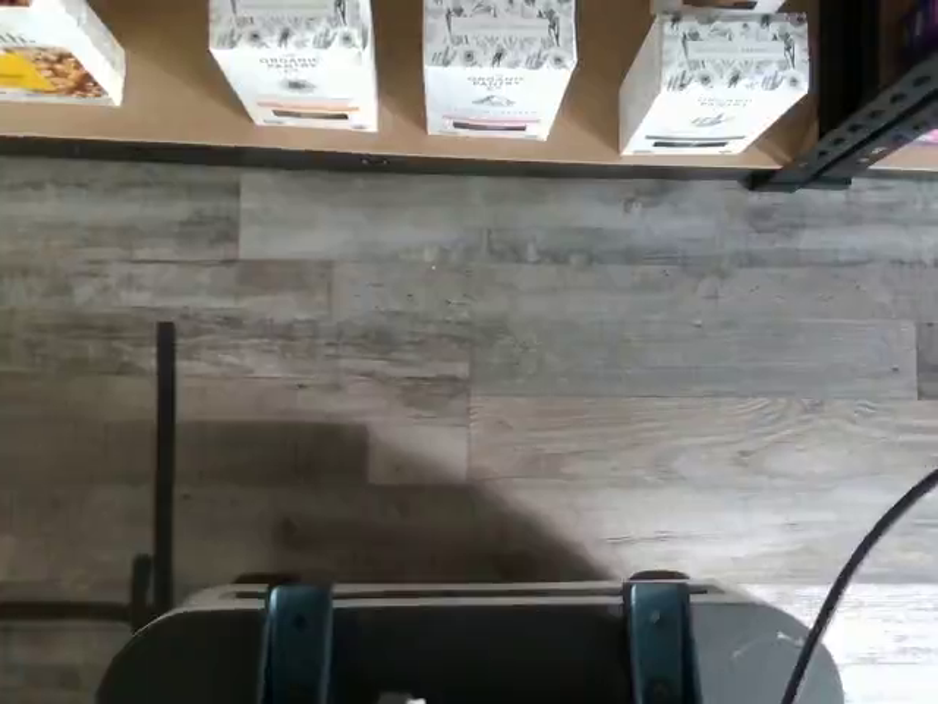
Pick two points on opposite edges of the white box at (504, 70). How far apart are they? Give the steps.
Physical size ≈ 11.9 cm
Opposite edges: (424, 70), (572, 70)
Apparent size = 572 − 424 = 148 px
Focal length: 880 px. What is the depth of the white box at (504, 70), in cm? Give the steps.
Distance from the camera = focal length × physical size / apparent size = 880 × 11.9 / 148 = 70.8 cm
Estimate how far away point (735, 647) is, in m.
0.60
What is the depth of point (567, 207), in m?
0.96
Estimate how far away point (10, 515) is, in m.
0.91
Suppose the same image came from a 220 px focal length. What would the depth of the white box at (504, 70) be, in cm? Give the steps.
Distance from the camera = focal length × physical size / apparent size = 220 × 11.9 / 148 = 17.7 cm
